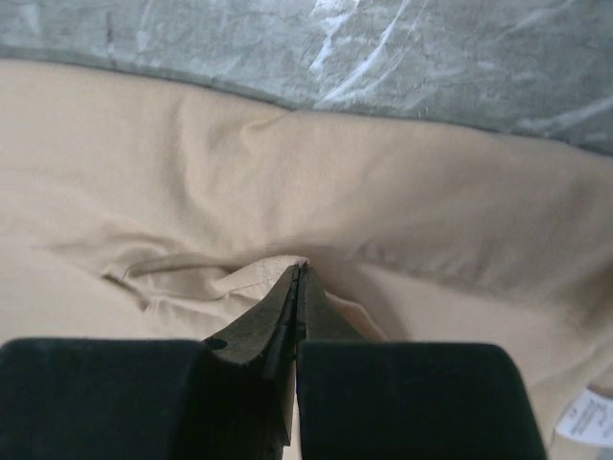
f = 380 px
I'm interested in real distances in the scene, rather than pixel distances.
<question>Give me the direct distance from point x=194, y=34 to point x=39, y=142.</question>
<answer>Around 10.0cm, point to point.</answer>
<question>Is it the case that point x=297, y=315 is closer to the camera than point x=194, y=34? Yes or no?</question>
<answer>Yes.</answer>
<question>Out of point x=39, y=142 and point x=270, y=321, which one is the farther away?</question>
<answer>Point x=39, y=142 sits farther back.</answer>
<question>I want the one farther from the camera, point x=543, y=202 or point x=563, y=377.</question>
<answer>Point x=563, y=377 sits farther back.</answer>
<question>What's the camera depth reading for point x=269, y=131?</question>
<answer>About 14.8cm.</answer>
